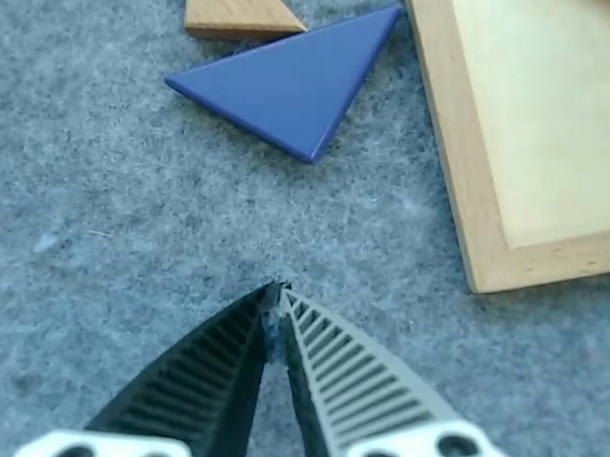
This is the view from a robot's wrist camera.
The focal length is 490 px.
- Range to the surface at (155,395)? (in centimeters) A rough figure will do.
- 9 centimetres
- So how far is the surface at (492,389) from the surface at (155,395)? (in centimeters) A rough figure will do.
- 8 centimetres
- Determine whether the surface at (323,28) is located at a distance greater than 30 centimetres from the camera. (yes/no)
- no
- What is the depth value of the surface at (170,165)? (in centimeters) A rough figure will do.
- 14 centimetres
